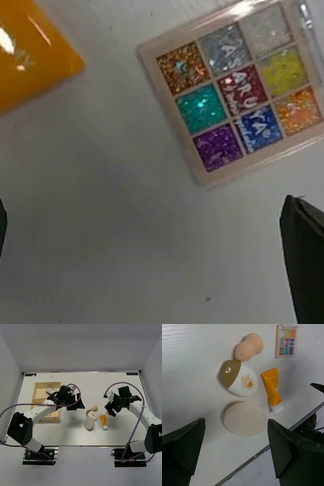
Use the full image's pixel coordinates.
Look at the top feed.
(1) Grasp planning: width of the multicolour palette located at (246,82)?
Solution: 6.9 cm.
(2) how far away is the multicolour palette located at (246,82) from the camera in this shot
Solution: 22.6 cm.
